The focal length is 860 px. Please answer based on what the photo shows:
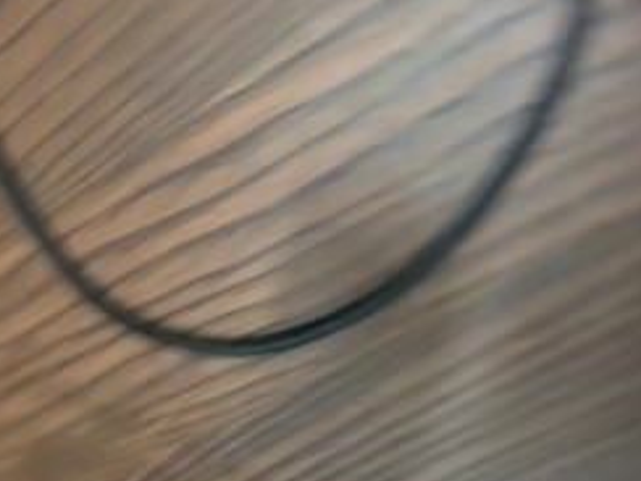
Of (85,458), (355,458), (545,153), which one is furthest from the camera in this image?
(85,458)

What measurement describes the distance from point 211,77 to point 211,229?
38 millimetres

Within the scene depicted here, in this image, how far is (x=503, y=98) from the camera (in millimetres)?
193

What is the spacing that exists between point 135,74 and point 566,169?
10.6cm

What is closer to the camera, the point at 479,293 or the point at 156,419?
the point at 479,293

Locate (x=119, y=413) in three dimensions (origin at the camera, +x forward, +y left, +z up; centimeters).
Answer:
(23.2, 5.6, -4.9)

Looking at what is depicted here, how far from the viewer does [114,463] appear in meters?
0.235

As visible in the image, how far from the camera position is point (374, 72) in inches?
7.86

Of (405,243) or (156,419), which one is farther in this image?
(156,419)

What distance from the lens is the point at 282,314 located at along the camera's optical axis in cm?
21.4

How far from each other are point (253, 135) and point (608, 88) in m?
0.080

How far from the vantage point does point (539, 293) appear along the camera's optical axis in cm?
19.7

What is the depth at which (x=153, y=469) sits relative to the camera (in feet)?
0.759

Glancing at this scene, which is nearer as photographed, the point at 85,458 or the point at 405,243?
the point at 405,243

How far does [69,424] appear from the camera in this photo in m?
0.237

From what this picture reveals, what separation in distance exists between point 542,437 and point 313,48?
10.5 centimetres

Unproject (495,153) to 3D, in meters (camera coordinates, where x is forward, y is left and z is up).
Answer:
(0.195, -0.038, 0.019)

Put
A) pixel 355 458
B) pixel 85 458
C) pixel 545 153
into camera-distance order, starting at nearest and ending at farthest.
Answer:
1. pixel 545 153
2. pixel 355 458
3. pixel 85 458

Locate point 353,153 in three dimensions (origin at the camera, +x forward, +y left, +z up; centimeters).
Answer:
(20.4, -0.7, 2.0)

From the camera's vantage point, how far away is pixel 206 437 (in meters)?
0.225

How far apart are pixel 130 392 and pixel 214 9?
0.104 m

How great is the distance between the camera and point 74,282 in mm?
229

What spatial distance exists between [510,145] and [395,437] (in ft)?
0.246
